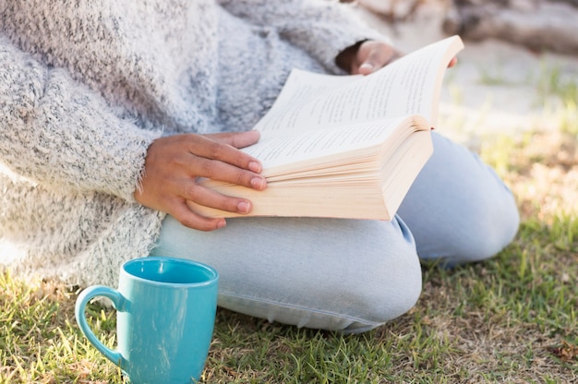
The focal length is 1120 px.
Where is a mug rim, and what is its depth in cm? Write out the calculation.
Pixel: (173, 261)
Opposite edges: (121, 266), (218, 275)
Apparent size = √((218 − 121)² + (275 − 266)²) = 97 px
Physical size ≈ 8.2 cm
Depth = focal length × physical size ÷ apparent size = 1120 × 8.2 ÷ 97 = 94.7 cm
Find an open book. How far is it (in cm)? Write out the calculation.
Pixel: (346, 139)
Opposite edges: (206, 215), (463, 47)
Apparent size = √((463 − 206)² + (215 − 47)²) = 307 px
Physical size ≈ 27.5 cm
Depth = focal length × physical size ÷ apparent size = 1120 × 27.5 ÷ 307 = 100.3 cm
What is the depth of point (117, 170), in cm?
102.5
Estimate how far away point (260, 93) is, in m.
1.20
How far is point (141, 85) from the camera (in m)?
1.08
